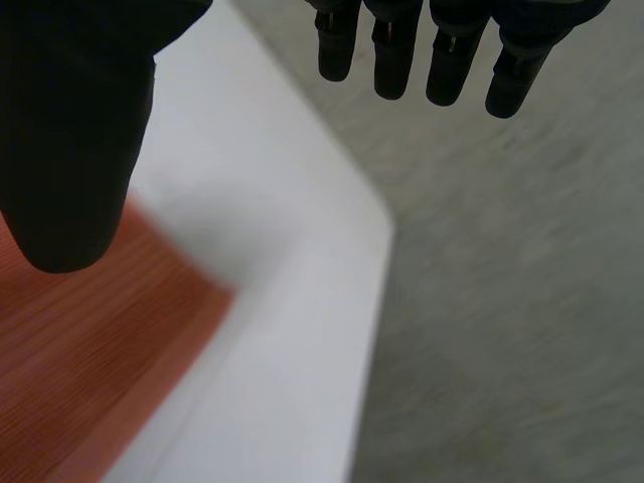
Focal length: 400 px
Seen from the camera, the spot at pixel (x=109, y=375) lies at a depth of 19 cm.
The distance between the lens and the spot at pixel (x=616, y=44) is 49 cm.
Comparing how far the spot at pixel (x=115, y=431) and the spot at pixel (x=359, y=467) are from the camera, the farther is the spot at pixel (x=359, y=467).
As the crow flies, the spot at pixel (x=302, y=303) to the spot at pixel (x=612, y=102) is 50 cm.
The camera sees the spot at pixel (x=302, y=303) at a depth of 34 cm.
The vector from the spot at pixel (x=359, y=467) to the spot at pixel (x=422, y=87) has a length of 93 cm.
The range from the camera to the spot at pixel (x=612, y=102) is 52 cm.
